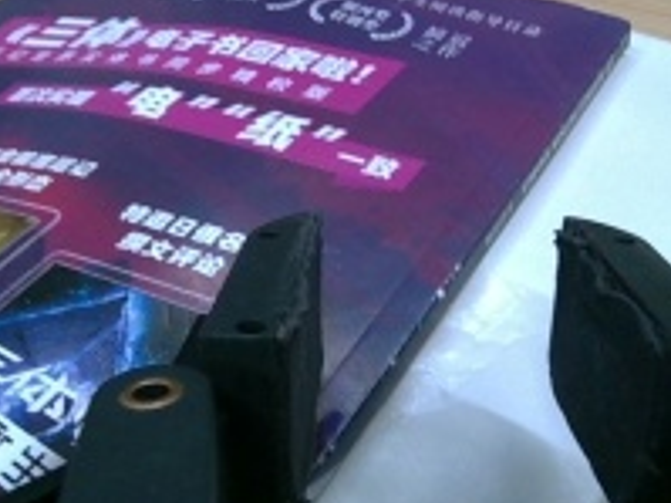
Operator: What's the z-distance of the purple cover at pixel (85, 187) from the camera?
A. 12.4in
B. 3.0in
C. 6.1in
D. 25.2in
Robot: C
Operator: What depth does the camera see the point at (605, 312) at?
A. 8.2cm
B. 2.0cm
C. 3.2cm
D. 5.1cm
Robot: A
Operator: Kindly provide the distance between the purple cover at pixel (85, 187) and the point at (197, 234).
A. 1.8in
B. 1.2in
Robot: B
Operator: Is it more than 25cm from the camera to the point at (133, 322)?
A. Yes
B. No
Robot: B
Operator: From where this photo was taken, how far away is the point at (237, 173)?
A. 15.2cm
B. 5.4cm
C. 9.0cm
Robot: A
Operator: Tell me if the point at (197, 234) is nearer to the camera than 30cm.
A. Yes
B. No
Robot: A
